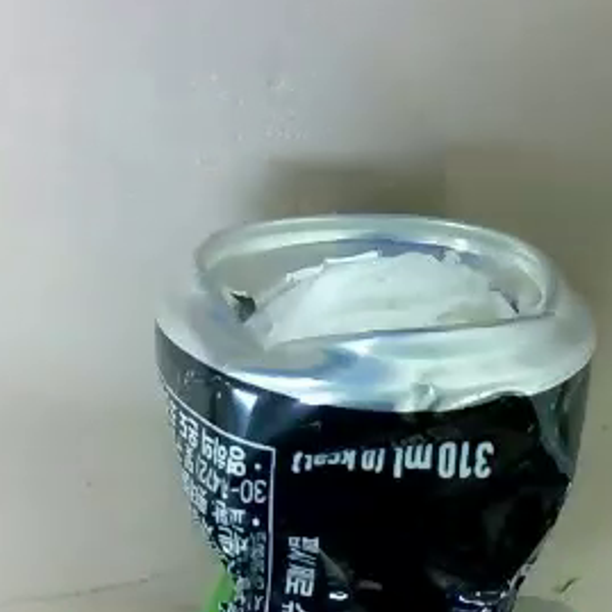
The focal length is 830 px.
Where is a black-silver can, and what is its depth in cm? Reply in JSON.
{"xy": [374, 476], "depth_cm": 8.7}
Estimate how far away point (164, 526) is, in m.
0.17
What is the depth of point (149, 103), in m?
0.12
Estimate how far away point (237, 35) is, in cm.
11.9
